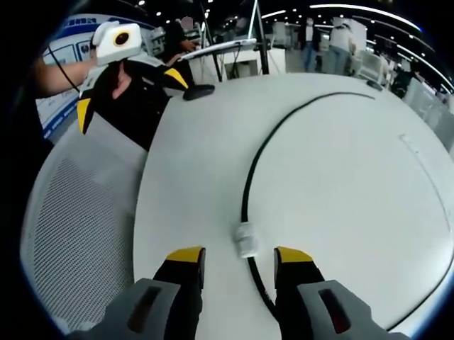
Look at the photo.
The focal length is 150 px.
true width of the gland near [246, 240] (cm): 1.7
